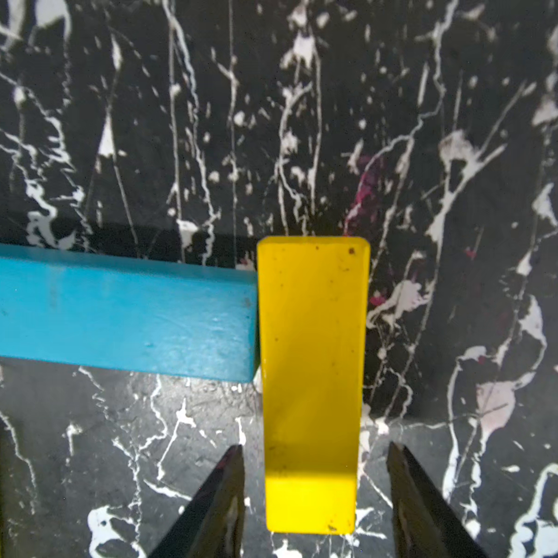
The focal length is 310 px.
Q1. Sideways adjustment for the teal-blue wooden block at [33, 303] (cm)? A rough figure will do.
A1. Centering the tool tip on the teal-blue wooden block at [33, 303] calls for a sideways translation of 8 cm left.

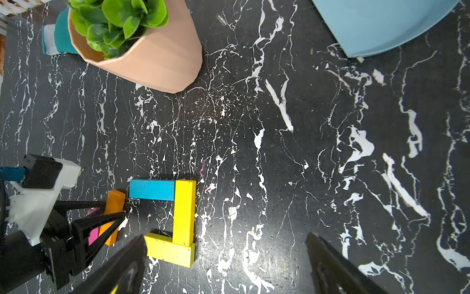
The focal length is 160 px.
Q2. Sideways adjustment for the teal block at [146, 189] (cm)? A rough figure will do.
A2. Centering the tool tip on the teal block at [146, 189] calls for a sideways translation of 14 cm left.

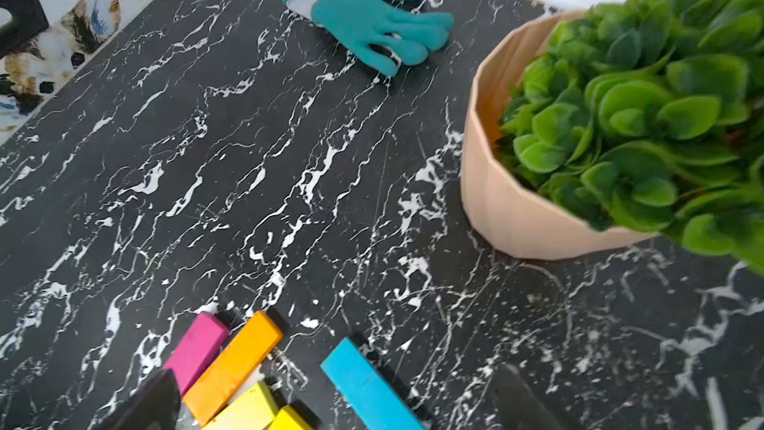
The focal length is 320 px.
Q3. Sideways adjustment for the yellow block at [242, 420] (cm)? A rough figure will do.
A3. Centering the tool tip on the yellow block at [242, 420] calls for a sideways translation of 8 cm left.

